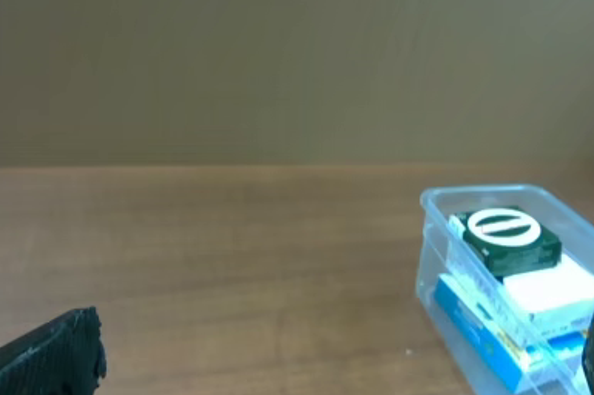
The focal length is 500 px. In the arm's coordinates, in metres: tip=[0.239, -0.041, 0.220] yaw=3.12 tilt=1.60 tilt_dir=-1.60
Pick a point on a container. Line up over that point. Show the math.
Container: at (434, 244)
Spot straight below the gripper: below the picture
Gap right in the picture ≈ 0.082 m
Gap up in the picture ≈ 0.280 m
Picture right, in the arm's axes = (cos(yaw), sin(yaw)) = (cos(3.12), sin(3.12)) = (-1.000, 0.022)
Picture up, in the arm's axes = (-sin(yaw), cos(yaw)) = (-0.022, -1.000)
Move = gap right × picture right + gap up × picture up = 0.082 × (-1.000, 0.022) + 0.280 × (-0.022, -1.000) = (-0.088, -0.278) m
New position = tip + move = (0.239, -0.041) + (-0.088, -0.278) = (0.151, -0.319) m
Distance to move = √((-0.088)² + (-0.278)²) = 0.292 m
Lined up to begin with (within 0.02 m)? 0.292 ≥ 0.02, so no
